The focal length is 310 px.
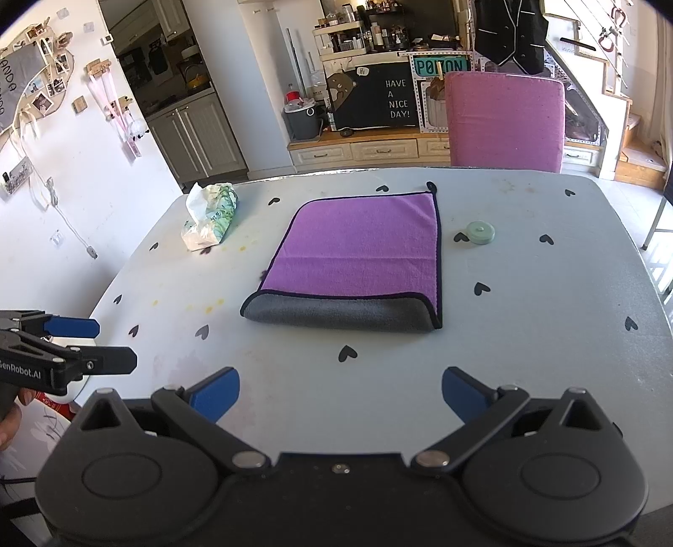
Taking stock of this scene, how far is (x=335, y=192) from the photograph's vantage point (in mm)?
687

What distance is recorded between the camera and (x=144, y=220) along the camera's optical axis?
1188 millimetres

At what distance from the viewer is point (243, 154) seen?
238.9 centimetres

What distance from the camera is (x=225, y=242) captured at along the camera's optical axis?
65.8 centimetres

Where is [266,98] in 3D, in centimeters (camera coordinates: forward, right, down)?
(194.5, -57.1, -142.1)

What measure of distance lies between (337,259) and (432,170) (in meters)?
0.34

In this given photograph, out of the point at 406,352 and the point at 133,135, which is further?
the point at 133,135

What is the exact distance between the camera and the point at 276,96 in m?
2.02

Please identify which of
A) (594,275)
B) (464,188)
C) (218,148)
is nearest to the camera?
(594,275)

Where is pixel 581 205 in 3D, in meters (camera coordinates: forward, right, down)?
(0.501, 0.500, -0.179)

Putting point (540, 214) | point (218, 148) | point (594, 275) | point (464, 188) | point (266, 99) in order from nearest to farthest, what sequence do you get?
point (594, 275) → point (540, 214) → point (464, 188) → point (266, 99) → point (218, 148)

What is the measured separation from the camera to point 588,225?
464mm

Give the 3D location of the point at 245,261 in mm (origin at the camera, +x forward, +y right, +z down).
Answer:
(594, -192, -58)

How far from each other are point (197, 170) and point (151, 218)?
171.0 cm

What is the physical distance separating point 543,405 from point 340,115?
2399 mm

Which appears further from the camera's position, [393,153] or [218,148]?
[218,148]

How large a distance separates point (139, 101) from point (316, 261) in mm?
3504

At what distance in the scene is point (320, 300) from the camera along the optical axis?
47.3cm

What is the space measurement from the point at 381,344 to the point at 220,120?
2.54 meters

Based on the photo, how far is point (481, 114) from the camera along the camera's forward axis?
1.50 meters

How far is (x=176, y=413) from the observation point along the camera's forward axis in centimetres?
7.0

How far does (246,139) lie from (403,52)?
1402 millimetres

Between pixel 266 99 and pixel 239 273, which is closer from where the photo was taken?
pixel 239 273
